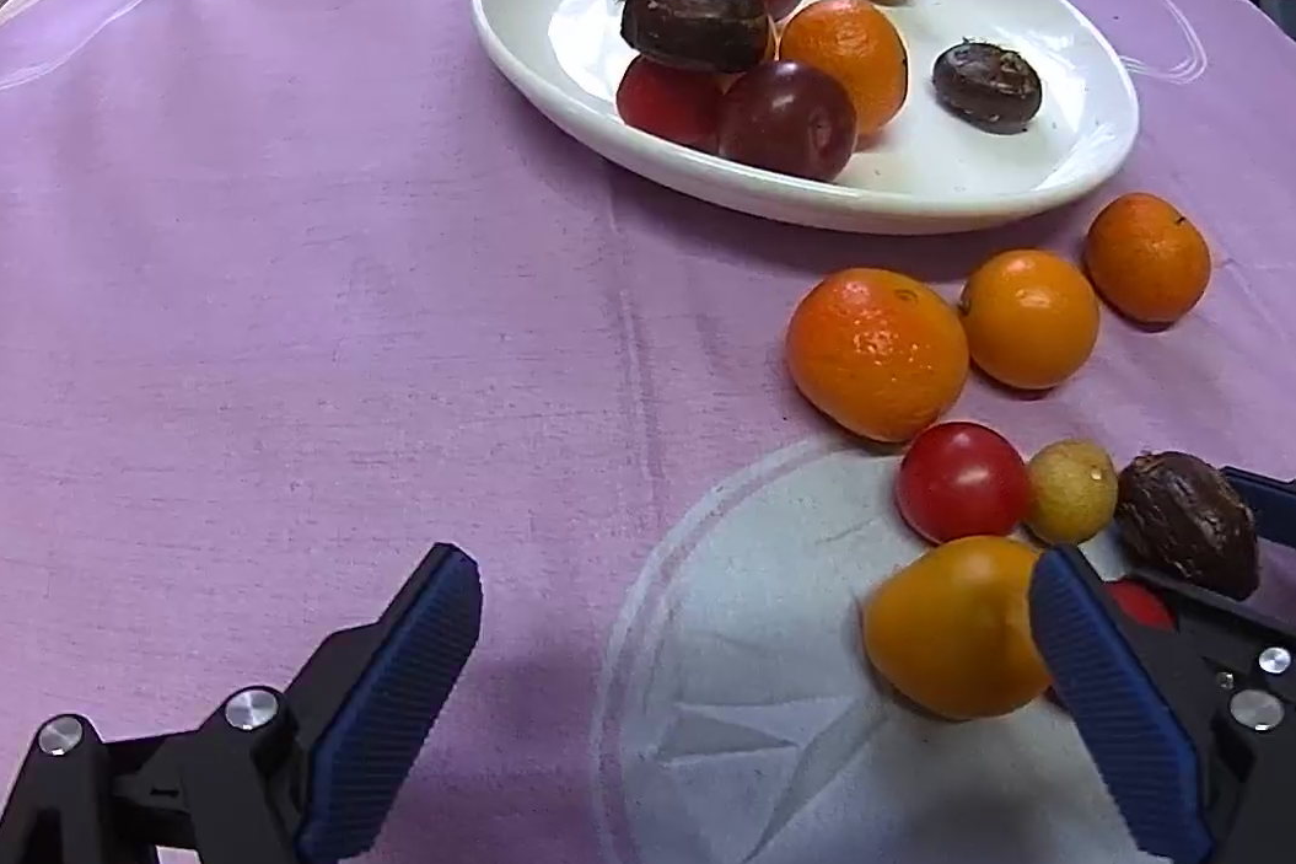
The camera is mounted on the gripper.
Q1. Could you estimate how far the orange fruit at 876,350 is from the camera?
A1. 16.3 centimetres

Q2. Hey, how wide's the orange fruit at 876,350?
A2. 4.2 centimetres

